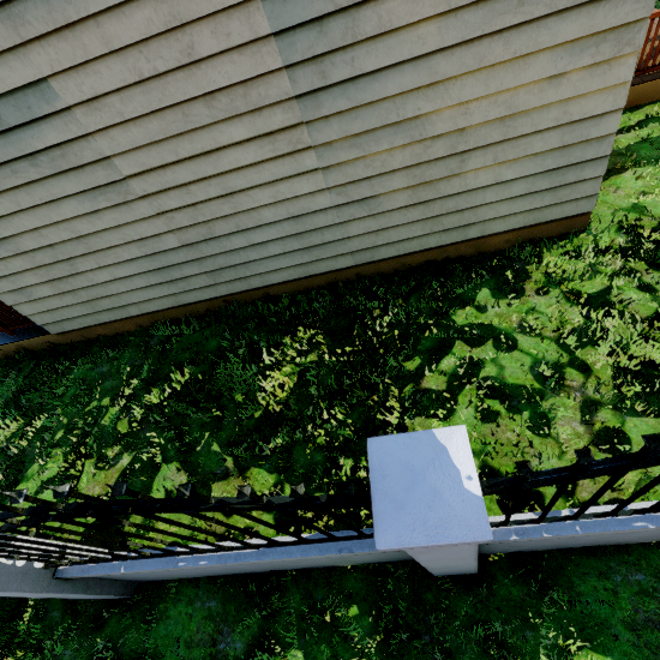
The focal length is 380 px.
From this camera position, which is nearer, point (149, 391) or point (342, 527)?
point (342, 527)

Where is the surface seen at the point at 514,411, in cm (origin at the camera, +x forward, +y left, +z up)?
(386, -187, -81)

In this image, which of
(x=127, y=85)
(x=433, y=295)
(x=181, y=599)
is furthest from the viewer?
(x=433, y=295)

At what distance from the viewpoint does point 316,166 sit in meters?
4.00

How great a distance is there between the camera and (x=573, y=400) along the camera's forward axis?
3743mm

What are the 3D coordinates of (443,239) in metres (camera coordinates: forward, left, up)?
(4.85, -1.46, 1.17)

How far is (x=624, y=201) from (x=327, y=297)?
416cm

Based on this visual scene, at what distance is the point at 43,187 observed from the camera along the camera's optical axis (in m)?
4.19

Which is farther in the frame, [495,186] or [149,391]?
[149,391]

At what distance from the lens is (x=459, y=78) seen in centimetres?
334

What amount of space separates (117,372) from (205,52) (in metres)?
4.56

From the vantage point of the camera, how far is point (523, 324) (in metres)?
4.27

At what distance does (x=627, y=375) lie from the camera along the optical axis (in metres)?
3.72

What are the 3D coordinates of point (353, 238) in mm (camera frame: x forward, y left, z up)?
(4821, -303, 1174)

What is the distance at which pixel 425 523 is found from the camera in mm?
1463

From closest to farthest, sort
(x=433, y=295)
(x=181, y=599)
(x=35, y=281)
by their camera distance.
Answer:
(x=181, y=599), (x=433, y=295), (x=35, y=281)

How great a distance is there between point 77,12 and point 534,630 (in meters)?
5.80

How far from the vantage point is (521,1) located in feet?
9.48

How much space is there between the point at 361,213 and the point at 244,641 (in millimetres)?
4375

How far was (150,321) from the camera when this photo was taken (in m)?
6.14

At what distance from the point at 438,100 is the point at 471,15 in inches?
25.9

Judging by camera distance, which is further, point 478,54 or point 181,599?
point 181,599

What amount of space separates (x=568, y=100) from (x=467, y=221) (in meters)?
1.52
